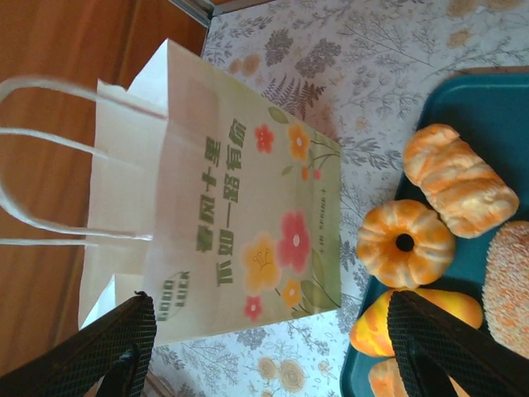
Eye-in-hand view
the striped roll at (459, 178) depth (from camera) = 28.3cm
